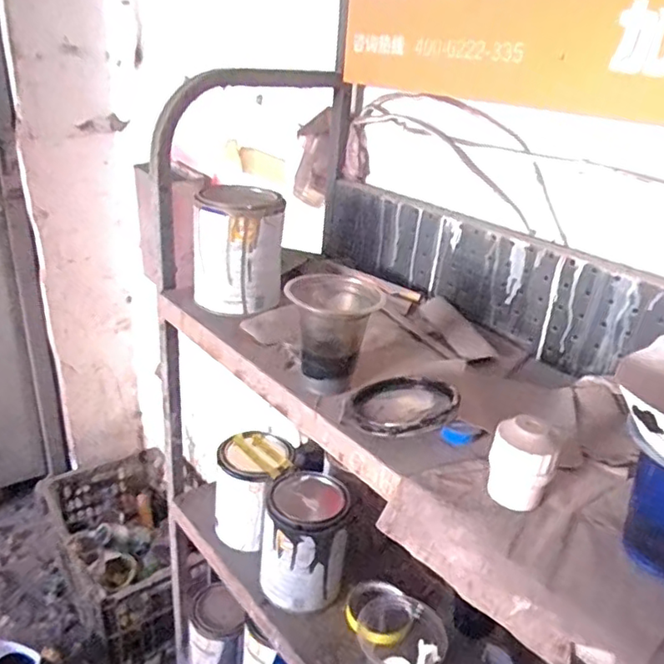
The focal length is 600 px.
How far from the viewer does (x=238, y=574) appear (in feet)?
2.760

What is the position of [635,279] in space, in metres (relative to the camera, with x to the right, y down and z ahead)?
(0.295, -0.052, 0.581)

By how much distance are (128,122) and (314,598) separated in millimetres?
1472

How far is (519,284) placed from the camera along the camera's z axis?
68.9 centimetres

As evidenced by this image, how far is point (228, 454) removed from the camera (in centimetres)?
85.4

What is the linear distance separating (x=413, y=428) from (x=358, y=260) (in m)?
0.460

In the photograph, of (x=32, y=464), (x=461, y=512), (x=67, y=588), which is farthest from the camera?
(x=32, y=464)

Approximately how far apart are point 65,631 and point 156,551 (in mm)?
355

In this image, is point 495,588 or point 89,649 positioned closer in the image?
point 495,588

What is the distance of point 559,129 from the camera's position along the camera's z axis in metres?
0.636

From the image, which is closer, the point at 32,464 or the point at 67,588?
the point at 67,588

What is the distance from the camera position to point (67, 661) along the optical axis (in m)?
1.582

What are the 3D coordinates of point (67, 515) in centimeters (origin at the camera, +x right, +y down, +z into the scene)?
(-84.4, 58.6, 190.1)

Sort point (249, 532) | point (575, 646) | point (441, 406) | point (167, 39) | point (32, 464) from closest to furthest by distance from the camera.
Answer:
1. point (575, 646)
2. point (441, 406)
3. point (249, 532)
4. point (167, 39)
5. point (32, 464)

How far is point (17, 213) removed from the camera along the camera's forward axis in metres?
1.799

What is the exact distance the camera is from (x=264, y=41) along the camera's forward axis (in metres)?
1.683

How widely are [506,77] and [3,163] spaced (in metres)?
1.567

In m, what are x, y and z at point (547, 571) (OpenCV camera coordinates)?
(0.144, 0.160, 0.398)

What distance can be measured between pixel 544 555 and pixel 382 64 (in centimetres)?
63.7

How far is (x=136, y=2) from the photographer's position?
148.0 centimetres

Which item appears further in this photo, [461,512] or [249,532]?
[249,532]

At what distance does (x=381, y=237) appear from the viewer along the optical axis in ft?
2.831

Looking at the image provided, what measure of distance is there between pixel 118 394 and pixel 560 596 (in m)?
2.011
